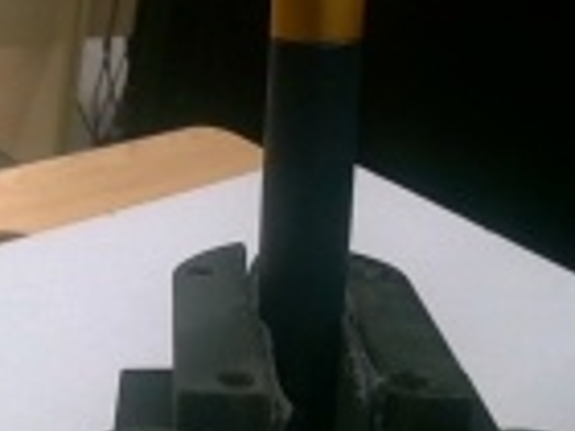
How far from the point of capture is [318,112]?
0.290 feet

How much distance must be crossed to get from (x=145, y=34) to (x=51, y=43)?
0.392 metres

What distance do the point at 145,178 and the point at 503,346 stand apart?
241mm

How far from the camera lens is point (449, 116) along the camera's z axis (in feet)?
3.678

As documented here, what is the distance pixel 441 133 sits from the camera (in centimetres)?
113.4

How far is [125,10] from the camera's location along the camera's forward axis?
186.7cm

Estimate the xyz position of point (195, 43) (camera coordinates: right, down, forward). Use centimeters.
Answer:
(-15.2, -27.3, 145.3)

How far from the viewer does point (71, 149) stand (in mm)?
1895

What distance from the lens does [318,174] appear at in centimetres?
9.0

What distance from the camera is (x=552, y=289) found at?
498 mm

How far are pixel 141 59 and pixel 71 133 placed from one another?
17.18 inches

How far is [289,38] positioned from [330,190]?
15 millimetres

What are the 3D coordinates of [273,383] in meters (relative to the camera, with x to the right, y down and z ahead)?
(-0.001, 0.016, 0.081)

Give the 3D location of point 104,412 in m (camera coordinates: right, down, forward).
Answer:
(-0.069, 0.074, 0.323)

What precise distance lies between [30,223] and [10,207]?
0.064 ft

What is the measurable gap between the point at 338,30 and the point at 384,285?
0.033 metres

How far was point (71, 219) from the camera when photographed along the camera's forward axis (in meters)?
0.490

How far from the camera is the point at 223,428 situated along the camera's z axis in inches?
3.05
